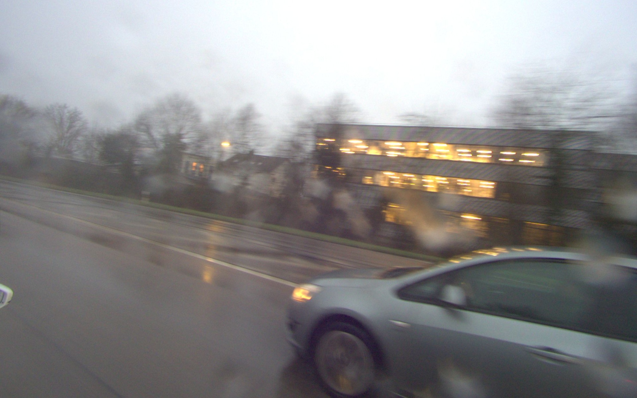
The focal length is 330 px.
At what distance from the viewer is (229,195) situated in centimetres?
2796

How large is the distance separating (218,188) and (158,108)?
488 inches

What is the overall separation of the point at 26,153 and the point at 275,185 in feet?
128

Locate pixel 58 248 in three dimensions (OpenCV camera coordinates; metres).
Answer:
(-5.29, 0.78, 6.62)

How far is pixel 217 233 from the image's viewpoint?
1301 cm

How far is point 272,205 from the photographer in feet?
82.1

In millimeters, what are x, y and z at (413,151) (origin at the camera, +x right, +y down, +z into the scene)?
(6350, -3648, 22143)

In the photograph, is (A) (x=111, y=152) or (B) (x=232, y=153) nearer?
(B) (x=232, y=153)

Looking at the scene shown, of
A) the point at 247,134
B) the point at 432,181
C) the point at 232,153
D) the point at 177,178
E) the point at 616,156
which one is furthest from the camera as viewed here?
the point at 177,178

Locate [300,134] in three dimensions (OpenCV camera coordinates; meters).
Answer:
(-1.36, -4.98, 22.97)

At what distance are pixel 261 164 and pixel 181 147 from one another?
1431cm

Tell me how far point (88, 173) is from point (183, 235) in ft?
115

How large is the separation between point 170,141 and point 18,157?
1118 inches

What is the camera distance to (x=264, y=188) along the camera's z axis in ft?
90.3

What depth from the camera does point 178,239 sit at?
9.83m

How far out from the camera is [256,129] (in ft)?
87.4

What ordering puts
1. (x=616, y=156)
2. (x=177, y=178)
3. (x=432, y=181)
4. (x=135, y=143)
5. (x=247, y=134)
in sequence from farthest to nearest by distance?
1. (x=135, y=143)
2. (x=177, y=178)
3. (x=247, y=134)
4. (x=432, y=181)
5. (x=616, y=156)

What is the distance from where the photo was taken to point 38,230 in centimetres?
840

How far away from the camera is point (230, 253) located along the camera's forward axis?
8.82 metres

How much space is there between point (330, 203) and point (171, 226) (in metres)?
15.0

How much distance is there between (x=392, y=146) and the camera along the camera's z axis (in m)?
26.2

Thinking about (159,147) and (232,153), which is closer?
(232,153)

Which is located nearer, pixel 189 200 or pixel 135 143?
pixel 189 200
